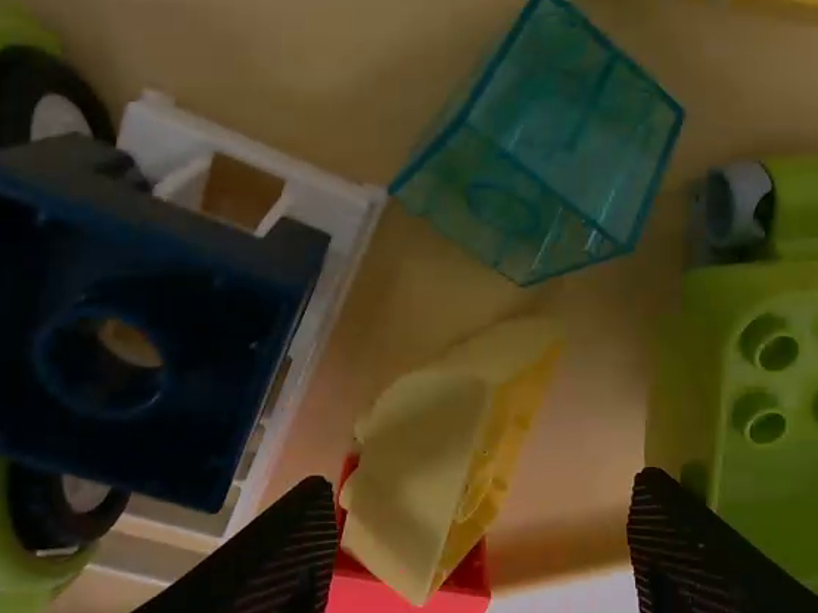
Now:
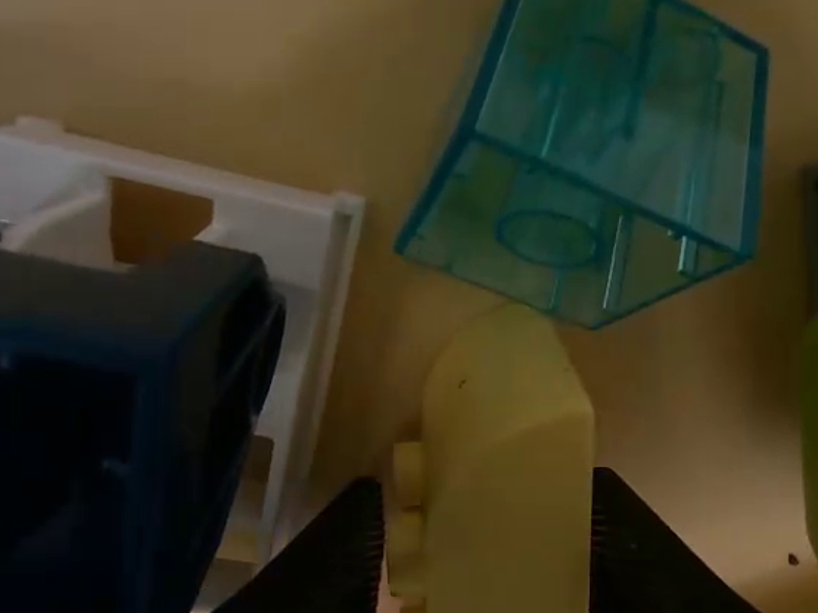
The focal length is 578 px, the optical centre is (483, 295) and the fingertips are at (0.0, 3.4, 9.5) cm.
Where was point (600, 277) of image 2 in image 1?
[533, 249]
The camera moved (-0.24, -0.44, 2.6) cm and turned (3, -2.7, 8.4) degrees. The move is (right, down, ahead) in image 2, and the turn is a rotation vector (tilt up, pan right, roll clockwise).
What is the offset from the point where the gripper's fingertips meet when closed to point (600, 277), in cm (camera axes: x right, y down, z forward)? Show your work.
Match in image 1: (533, 249)
Lens distortion: small
With the camera's turn undone = (533, 249) rotated by (-3, 2.7, -8.4) degrees = (555, 270)
Parallax in x = 555 - 600 = -45 px
Pixels from centre = 555 - 483 = 72 px
Depth = (focal length · move right - pixels from centre · move ahead) / parallax = (578 · (-0.24) - 72 · 2.6) / (-45) = (-138.72 - 187.2) / (-45) = -325.92 / (-45) = 7.2 cm
Right of the camera = (x - centre x) · depth / focal length = (600 - 483) · 7.2 / 578 = 1.5 cm
Down from the camera = (y - centre y) · depth / focal length = (277 - 295) · 7.2 / 578 = -0.2 cm
Offset = (right, down, depth) - fingertips = (1.5, -0.2, 7.2) - (0.0, 3.4, 9.5) = (1.5, -3.6, -2.3) cm
Would the fingertips close on that exact spot? no
